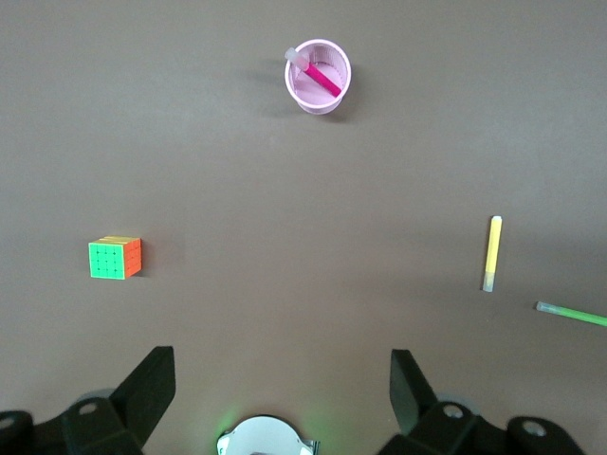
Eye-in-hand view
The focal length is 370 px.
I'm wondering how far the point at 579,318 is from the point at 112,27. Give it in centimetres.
~93.3 cm

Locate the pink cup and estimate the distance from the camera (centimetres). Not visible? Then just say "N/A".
308,92, 59.1 cm

